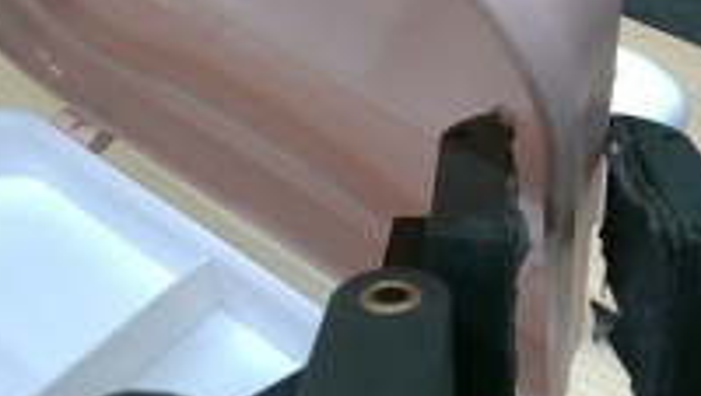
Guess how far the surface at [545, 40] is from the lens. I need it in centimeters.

About 7.6 cm

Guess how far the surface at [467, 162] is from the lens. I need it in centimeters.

About 9.0 cm

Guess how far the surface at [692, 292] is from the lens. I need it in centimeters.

About 7.2 cm

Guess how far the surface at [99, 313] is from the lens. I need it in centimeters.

About 35.9 cm

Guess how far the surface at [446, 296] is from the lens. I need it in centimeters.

About 7.0 cm

